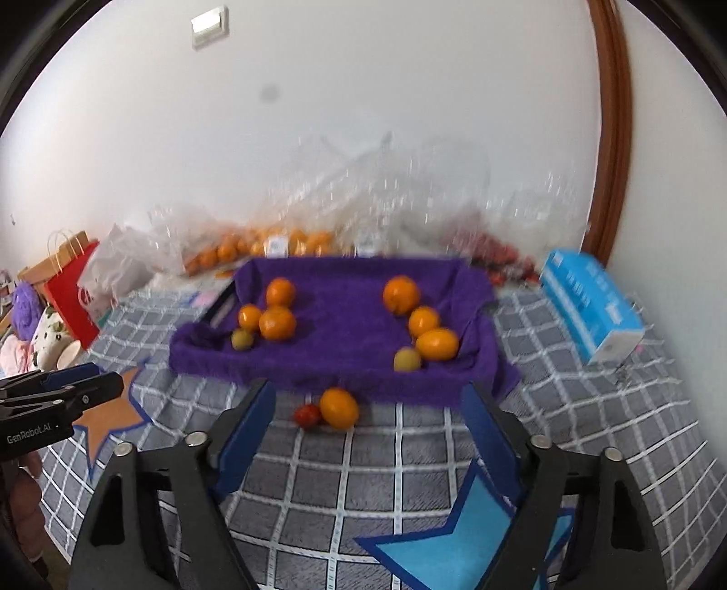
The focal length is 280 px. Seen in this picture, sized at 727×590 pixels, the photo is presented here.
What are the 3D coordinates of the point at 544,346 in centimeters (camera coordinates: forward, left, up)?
(27.0, -19.9, -4.2)

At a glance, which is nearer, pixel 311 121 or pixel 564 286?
pixel 564 286

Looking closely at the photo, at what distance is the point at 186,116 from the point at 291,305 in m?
0.491

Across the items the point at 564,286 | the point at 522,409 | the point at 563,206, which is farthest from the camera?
the point at 563,206

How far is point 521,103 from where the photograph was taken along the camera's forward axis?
1.137 feet

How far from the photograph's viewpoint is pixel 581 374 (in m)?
0.231

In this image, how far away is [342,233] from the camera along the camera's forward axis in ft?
1.406

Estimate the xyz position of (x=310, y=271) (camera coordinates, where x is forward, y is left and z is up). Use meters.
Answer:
(0.401, 0.084, 0.055)

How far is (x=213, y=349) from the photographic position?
0.295m

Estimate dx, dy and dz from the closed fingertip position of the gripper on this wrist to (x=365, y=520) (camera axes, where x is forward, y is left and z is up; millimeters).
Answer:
(31, 3, -116)

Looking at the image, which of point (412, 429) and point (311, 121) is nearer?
point (412, 429)

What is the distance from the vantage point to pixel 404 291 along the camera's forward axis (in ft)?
1.030

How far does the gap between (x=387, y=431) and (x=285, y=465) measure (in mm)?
91

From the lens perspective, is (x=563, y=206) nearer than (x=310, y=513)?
No

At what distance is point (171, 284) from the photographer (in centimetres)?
44.3

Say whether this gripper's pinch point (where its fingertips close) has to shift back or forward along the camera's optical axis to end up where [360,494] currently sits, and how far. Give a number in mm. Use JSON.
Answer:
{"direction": "forward", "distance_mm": 48}

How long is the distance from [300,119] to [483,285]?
41.9 centimetres

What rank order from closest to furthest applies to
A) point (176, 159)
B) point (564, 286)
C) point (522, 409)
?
point (522, 409)
point (564, 286)
point (176, 159)

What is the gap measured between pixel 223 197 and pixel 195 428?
479 mm

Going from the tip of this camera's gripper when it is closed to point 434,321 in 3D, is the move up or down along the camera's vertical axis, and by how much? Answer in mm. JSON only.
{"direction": "up", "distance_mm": 24}

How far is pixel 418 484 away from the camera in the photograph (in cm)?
18.1

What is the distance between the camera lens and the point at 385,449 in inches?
8.19

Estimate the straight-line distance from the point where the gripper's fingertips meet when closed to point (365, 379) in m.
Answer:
0.105

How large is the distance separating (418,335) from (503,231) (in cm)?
27.7

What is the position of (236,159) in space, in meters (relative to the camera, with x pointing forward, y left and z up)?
(0.458, 0.265, 0.299)

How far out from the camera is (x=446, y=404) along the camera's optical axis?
0.228m

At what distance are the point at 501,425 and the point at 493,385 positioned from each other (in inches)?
6.61
